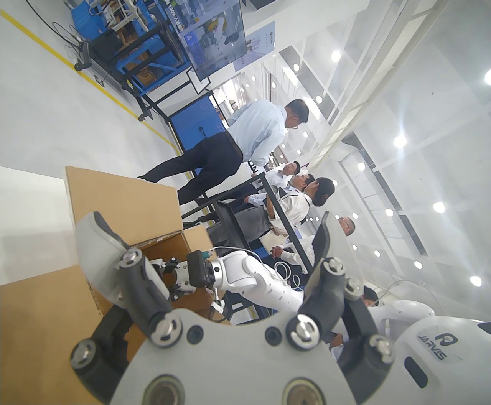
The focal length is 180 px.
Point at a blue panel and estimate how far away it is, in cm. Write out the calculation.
Location: (196, 129)
Endpoints: (176, 134), (216, 112)
Size in pixels = √((216 - 176)² + (134 - 112)²) = 46 px
Actual size ≈ 87.9 cm
Depth = focal length · actual size / size in pixels = 180 · 87.9 / 46 = 344.0 cm
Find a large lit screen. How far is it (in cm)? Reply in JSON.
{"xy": [215, 34], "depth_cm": 210.6}
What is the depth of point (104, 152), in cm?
153.3
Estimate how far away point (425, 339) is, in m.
0.301
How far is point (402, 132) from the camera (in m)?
4.144
